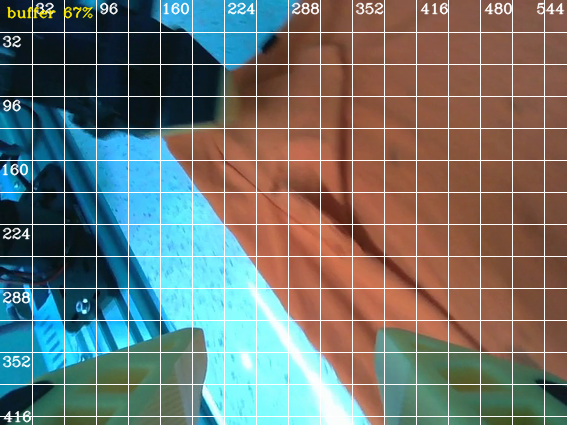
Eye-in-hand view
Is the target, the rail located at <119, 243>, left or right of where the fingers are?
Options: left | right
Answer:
left
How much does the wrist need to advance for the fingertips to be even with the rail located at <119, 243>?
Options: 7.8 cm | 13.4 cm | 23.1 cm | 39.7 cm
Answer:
23.1 cm
